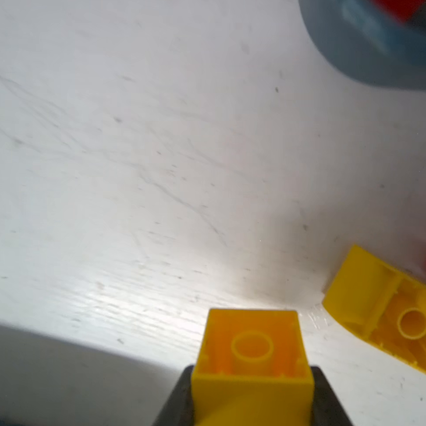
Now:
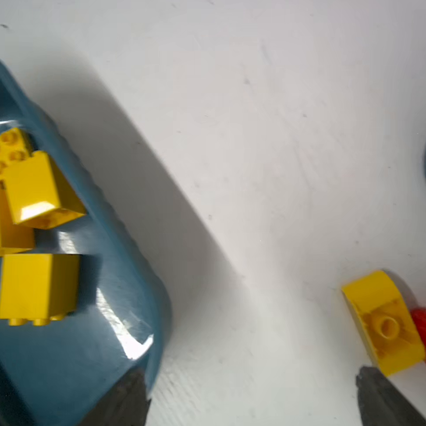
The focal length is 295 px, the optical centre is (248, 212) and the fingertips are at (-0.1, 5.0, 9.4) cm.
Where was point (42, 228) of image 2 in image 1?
out of view
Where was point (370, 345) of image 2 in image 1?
[406, 362]
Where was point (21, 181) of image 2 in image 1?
out of view
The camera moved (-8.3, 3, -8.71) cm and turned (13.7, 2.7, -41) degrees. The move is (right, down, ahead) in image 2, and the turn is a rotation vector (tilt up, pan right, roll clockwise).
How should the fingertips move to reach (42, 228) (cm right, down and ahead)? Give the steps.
Match in image 1: out of view, so can't triangulate
Estimated depth ≈ 21.9 cm
Right of the camera = (x - centre x) · depth / focal length = (42 - 248) · 21.9 / 295 = -15.3 cm
Down from the camera = (y - centre y) · depth / focal length = (228 - 212) · 21.9 / 295 = 1.2 cm
From the fingertips = (right, down, depth) - fingertips = (-15.3, 1.2, 21.9) - (-0.1, 5.0, 9.4) = (-15.2, -3.8, 12.5) cm
Between the fingers? no
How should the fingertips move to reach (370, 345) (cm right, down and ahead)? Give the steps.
Match in image 1: (406, 362)
Lens distortion: small
Without the rotation = (406, 362) rotated by (-13.7, -2.7, 41) degrees = (231, 539)
Parallax in y = 539 - 345 = 194 px
Pixels from centre = 539 - 212 = 327 px
Depth = (focal length · move down - pixels from centre · move ahead) / parallax = (295 · 3 - 327 · (-8.71)) / 194 = (885 - (-2848.17)) / 194 = 3733.17 / 194 = 19.2 cm
Right of the camera ≈ 8.0 cm
Down from the camera ≈ 8.1 cm
From the fingertips = (right, down, depth) - fingertips = (8.0, 8.1, 19.2) - (-0.1, 5.0, 9.4) = (8.1, 3.1, 9.8) cm
Between the fingers? no
